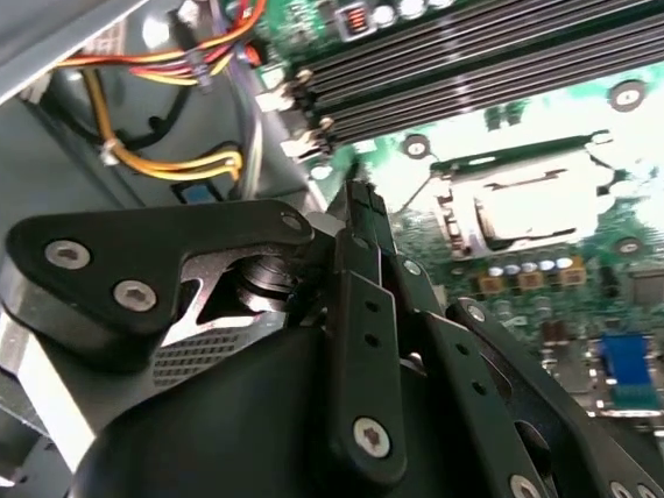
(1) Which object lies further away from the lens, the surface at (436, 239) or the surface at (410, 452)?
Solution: The surface at (436, 239)
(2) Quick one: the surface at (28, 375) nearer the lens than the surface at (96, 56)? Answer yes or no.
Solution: Yes
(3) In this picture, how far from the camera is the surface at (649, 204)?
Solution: 0.187 metres
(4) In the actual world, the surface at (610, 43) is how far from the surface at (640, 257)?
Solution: 0.107 metres
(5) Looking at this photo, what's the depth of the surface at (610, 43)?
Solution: 0.143 metres
